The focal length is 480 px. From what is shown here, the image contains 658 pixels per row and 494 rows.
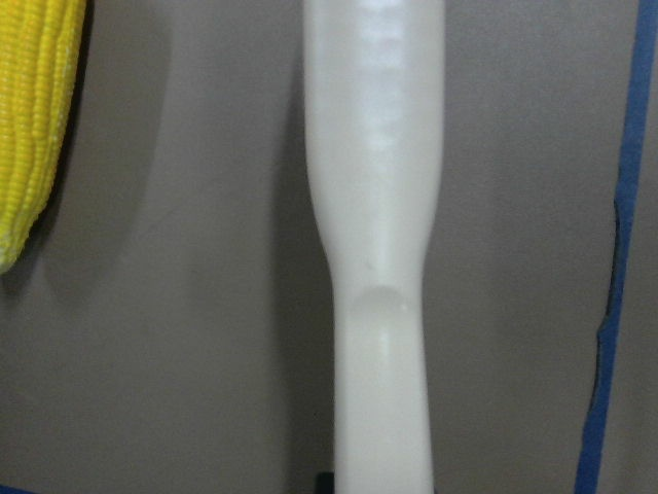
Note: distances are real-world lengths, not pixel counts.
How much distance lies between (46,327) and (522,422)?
0.867ft

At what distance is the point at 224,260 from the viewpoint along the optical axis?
25.9 centimetres

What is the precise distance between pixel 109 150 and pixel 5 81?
5.7 centimetres

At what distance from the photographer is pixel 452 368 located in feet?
0.792

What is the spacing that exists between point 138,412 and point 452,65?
252mm

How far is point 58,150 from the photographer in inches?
10.19

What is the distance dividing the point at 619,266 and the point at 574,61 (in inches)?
4.08

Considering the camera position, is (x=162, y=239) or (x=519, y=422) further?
(x=162, y=239)

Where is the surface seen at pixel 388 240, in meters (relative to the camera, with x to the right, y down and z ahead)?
(0.019, -0.002, 0.156)

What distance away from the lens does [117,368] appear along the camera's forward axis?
0.266m

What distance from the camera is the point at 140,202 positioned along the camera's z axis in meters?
0.266

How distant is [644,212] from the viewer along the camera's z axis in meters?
0.230

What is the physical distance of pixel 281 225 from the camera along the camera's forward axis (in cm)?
25.5

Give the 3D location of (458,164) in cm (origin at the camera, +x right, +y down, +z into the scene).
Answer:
(6.5, -4.1, 24.2)

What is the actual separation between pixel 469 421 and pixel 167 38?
0.858 ft

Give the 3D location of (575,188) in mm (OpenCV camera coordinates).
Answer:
(121, -28, 235)

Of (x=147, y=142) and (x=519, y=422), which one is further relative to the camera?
(x=147, y=142)

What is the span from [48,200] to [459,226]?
0.758 feet

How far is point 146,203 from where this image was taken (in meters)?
0.266

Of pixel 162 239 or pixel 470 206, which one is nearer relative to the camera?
pixel 470 206

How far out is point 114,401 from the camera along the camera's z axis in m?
0.266
